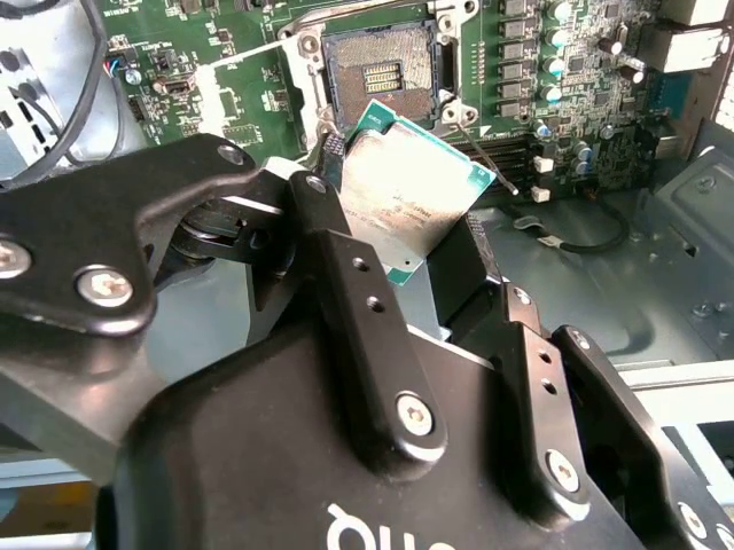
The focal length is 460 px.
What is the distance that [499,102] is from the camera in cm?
26.0

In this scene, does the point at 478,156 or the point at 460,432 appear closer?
the point at 460,432

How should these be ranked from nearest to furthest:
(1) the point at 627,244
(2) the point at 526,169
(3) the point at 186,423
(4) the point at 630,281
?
1. (3) the point at 186,423
2. (4) the point at 630,281
3. (1) the point at 627,244
4. (2) the point at 526,169

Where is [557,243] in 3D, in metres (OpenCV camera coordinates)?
(0.114, -0.018, 0.267)

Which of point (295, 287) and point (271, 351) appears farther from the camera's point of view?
point (295, 287)

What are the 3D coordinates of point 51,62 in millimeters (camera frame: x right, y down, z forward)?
(-179, -121, 257)

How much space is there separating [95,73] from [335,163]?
0.530 ft

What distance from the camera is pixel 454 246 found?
15.2 cm

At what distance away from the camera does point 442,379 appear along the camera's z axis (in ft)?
0.283

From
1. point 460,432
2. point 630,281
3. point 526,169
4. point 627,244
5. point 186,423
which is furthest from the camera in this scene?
point 526,169

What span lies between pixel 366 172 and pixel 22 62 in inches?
9.51

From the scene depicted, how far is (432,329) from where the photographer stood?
23.8 centimetres

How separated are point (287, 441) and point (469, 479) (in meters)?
0.030

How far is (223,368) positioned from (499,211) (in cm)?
26.8

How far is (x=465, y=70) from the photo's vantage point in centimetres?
25.0

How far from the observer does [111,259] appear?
66 mm

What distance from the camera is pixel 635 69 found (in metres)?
0.246

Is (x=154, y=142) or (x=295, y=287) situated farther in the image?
(x=154, y=142)

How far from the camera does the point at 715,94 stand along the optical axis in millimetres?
228

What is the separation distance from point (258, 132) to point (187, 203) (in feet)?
0.642

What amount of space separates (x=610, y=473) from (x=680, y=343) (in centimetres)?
13.3

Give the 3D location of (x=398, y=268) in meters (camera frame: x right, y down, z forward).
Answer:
(0.012, -0.002, 0.167)

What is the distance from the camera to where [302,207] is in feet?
0.342
